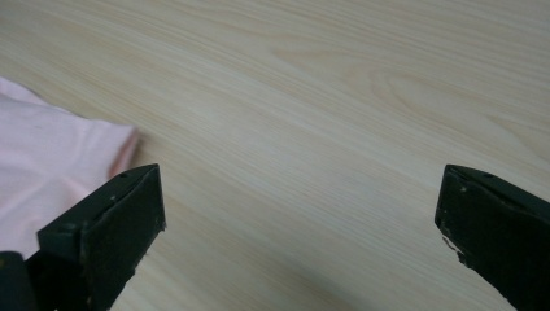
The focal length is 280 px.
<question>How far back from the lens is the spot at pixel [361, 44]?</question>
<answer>Roughly 22.5 centimetres from the viewpoint.</answer>
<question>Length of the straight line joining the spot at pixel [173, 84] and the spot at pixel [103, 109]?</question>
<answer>Around 5.2 centimetres, point to point.</answer>
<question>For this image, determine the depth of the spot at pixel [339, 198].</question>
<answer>Estimated at 16.7 centimetres.</answer>
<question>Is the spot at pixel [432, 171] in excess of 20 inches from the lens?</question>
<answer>Nope.</answer>
